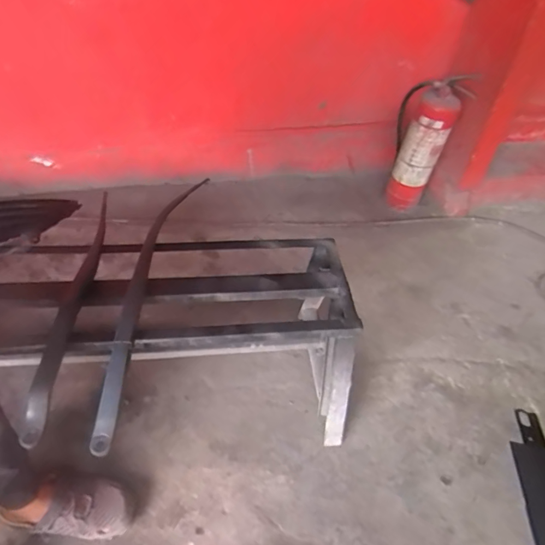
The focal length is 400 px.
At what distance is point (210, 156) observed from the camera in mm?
1494

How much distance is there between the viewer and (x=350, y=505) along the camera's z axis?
2.885 feet

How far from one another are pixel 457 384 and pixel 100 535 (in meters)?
0.915

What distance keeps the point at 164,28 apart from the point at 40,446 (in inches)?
45.94

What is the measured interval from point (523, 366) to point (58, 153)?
1615 mm

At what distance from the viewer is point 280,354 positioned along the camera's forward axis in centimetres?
112.0

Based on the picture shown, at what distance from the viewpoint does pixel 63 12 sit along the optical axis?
3.528 ft

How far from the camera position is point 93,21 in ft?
3.639

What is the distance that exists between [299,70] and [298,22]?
0.476 ft

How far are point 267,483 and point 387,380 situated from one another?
1.357 ft

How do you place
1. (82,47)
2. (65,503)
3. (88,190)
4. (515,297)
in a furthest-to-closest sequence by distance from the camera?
(88,190)
(515,297)
(82,47)
(65,503)

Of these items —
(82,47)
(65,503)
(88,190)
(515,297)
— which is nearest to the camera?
(65,503)

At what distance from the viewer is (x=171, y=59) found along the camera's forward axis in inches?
50.07

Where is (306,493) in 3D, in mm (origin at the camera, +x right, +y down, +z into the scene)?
(75, 488, 891)

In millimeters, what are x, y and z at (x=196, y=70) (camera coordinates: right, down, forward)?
(-247, -659, 1317)

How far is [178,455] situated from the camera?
934 millimetres

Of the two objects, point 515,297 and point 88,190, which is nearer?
point 515,297

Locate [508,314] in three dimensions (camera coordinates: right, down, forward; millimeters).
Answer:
(742, 132, 1271)

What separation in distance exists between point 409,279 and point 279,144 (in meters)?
0.681

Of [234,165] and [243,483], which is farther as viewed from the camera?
[234,165]

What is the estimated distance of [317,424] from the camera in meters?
0.997

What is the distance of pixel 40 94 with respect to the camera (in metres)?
1.226

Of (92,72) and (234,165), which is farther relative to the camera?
(234,165)
